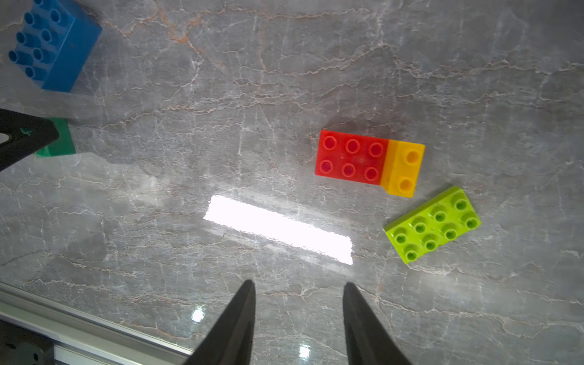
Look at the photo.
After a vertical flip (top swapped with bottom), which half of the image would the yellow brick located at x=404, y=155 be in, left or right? right
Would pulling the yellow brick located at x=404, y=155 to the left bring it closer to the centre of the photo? yes
